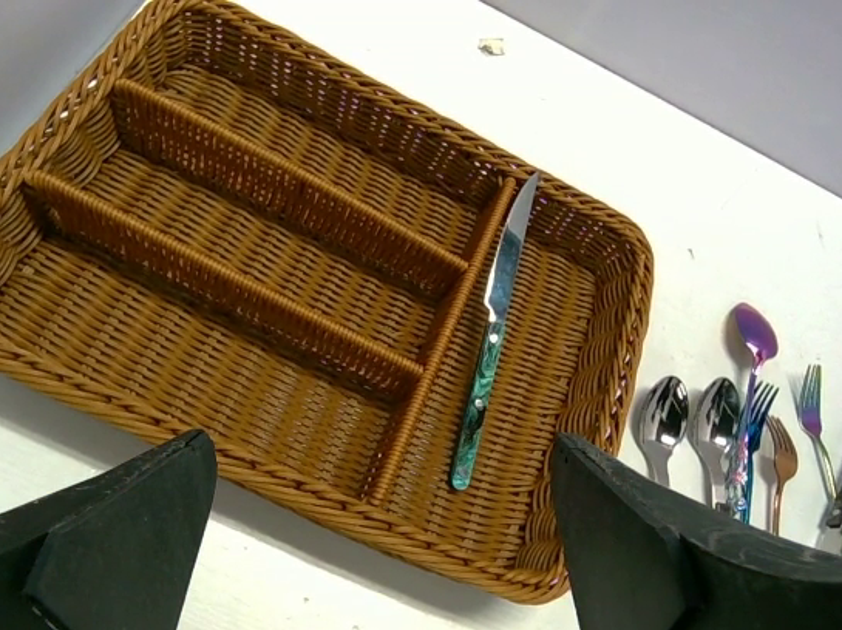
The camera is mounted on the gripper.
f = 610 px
how far forward along the tool axis is the tray located at 237,243 relative to the finger tips
Use inches. Roughly is fine. Number only.
10
left or right for the knife located at 512,238
right
Tell me the sideways distance I'd have to cover to line up with the ridged handle located at 470,433. Use inches. Roughly is fine. Number only. Count right as positive.
2
Say whether the arm needs to shift left or right to align with the tray located at 237,243.
left
How far would my fingertips travel in a straight line to get to the spoon located at 666,405, in inches? Roughly is fine. Number only.
14
